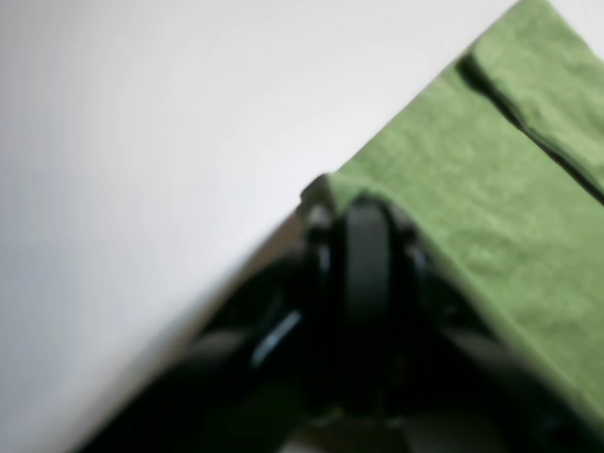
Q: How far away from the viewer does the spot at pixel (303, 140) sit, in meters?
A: approximately 0.252 meters
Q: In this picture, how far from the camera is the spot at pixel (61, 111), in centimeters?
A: approximately 22.3 centimeters
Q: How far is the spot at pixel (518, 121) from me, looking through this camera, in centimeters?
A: approximately 28.6 centimeters
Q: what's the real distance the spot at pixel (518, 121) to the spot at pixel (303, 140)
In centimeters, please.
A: approximately 12.9 centimeters
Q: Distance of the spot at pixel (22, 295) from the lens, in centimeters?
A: approximately 18.6 centimeters
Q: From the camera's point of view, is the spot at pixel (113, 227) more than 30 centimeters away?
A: no
